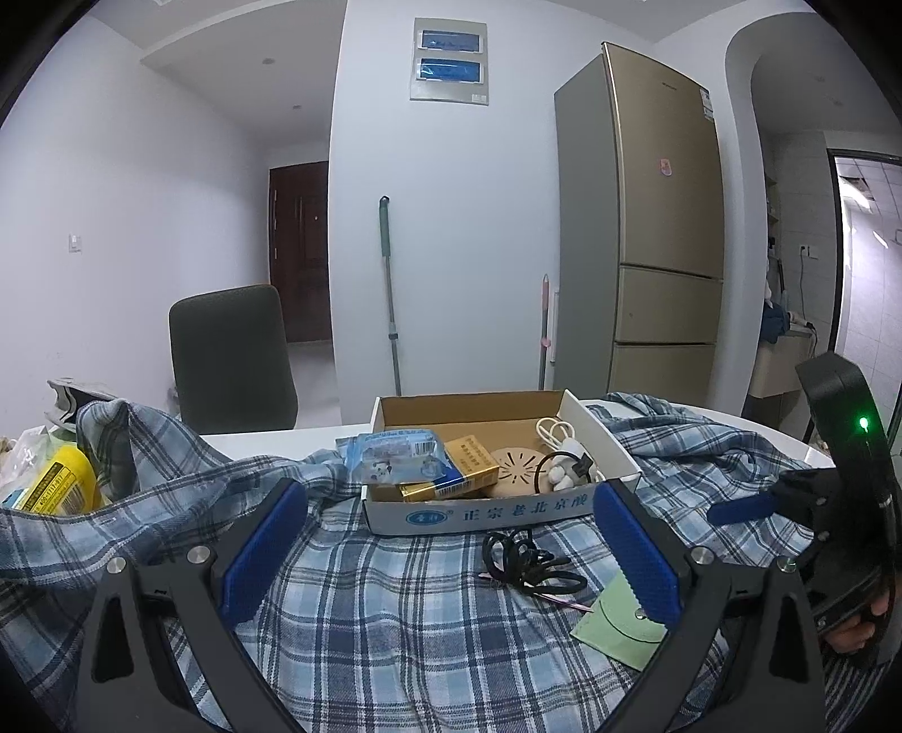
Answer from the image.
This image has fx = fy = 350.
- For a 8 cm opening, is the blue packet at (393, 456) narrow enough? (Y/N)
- Y.
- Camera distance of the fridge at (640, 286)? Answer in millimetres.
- It's about 940 mm away.
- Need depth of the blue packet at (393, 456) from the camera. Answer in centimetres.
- 26.2 cm.
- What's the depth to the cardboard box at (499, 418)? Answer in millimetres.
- 433 mm.
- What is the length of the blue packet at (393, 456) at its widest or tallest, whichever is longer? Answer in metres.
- It's 0.081 m long.
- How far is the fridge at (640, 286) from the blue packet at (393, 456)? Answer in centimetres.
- 99.7 cm or so.
